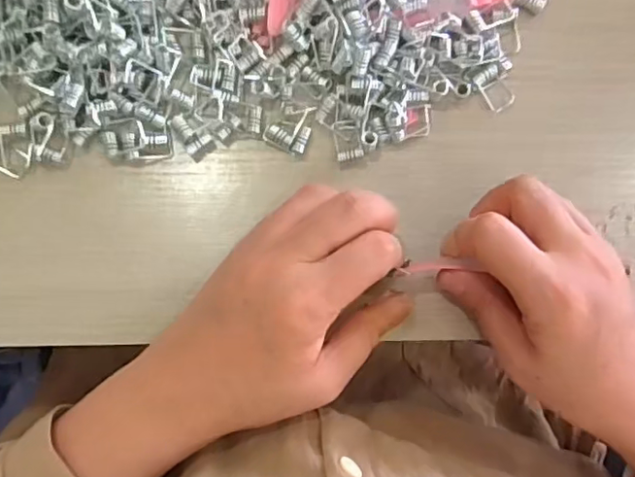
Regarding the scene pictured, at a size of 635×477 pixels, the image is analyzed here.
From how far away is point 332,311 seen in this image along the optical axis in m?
0.23

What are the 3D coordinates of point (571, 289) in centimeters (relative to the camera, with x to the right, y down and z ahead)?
(10.3, 2.1, 22.9)

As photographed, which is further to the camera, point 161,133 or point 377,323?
point 161,133

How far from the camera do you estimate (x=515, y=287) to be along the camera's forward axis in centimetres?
23.6

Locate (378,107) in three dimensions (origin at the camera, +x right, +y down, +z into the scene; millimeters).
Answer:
(32, -65, 306)

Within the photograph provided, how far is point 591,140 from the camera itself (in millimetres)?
307

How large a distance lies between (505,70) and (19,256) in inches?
10.47

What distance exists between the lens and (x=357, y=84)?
0.30m

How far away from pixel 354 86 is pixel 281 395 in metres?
0.15

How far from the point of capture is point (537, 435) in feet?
1.22

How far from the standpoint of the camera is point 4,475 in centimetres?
25.5

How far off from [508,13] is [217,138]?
0.16 m

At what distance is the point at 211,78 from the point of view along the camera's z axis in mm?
310

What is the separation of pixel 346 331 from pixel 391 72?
5.35 inches

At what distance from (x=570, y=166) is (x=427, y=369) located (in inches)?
6.42

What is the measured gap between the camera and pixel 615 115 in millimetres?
311

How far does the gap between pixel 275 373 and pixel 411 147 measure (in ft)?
0.46

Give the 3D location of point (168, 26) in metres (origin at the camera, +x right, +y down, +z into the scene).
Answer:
(-0.073, -0.103, 0.314)

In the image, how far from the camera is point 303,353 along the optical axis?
0.24 m
